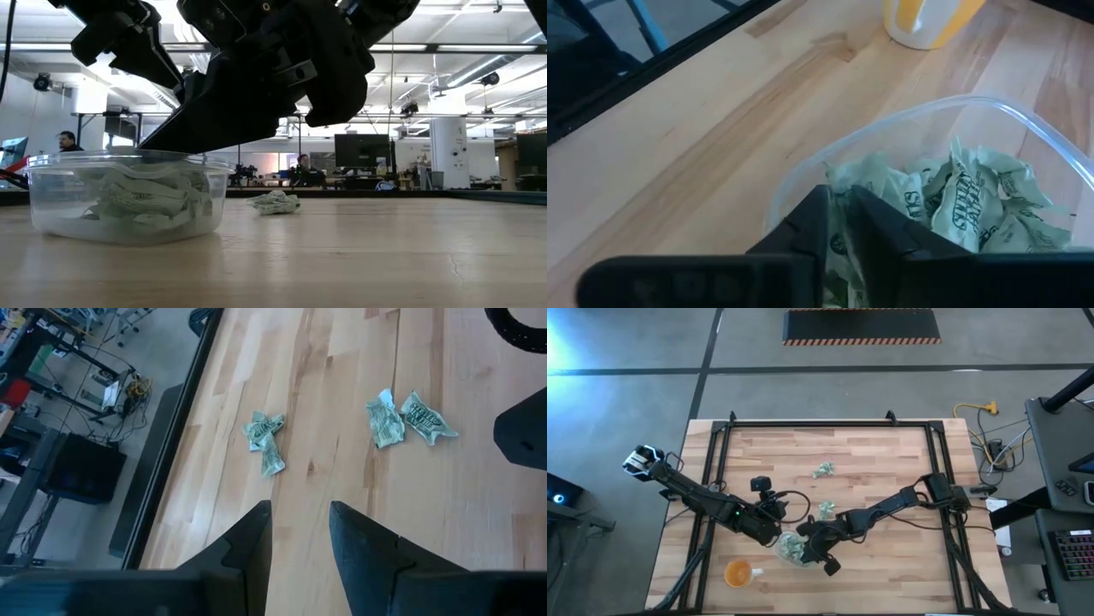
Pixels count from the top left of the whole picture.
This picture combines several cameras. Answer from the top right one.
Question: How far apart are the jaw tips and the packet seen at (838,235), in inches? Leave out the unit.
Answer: 0.5

